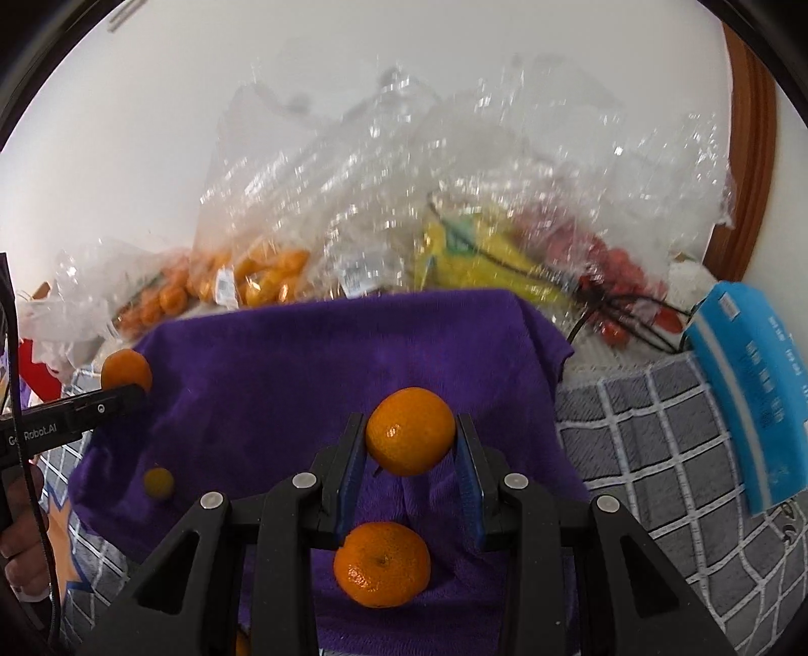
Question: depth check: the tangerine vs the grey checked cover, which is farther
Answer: grey checked cover

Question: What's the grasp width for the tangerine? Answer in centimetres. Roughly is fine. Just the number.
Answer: 3

